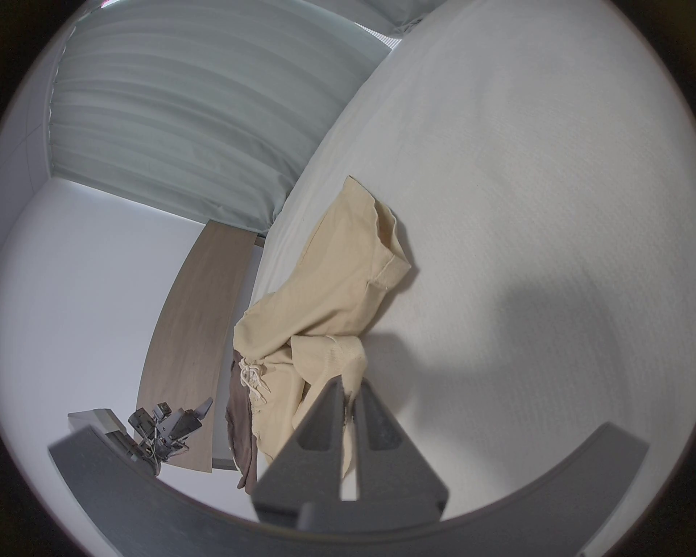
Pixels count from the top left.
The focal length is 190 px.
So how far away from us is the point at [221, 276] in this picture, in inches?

40.6 in

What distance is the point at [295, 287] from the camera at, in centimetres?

24.7 cm

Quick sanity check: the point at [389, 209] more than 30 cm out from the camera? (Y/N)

N

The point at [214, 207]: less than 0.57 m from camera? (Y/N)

N

